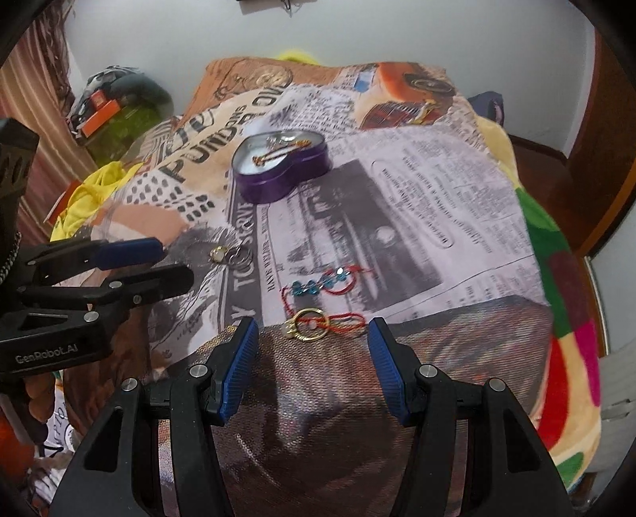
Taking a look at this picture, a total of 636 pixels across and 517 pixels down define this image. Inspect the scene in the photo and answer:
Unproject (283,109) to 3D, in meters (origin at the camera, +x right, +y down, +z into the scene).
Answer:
(-0.039, -0.224, 0.306)

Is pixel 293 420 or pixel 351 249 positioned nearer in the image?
pixel 293 420

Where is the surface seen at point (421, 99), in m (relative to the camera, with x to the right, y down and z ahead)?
(0.251, -0.370, 0.422)

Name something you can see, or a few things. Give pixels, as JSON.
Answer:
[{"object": "red string bracelet", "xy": [326, 284]}]

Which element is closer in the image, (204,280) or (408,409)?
(408,409)

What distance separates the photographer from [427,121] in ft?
0.98

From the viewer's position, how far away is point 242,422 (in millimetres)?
98

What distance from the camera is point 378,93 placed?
17.79 inches

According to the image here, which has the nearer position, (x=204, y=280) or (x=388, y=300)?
(x=388, y=300)

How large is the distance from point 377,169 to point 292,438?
23.2 cm

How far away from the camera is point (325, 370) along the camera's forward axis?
11.6 centimetres

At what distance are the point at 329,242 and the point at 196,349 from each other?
11.2cm

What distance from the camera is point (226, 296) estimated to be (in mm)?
154

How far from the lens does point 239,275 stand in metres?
0.17

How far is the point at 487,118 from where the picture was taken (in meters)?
0.87

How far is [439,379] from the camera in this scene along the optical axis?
0.223 feet

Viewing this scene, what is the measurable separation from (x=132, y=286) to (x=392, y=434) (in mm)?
149

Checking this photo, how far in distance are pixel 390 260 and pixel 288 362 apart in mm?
88
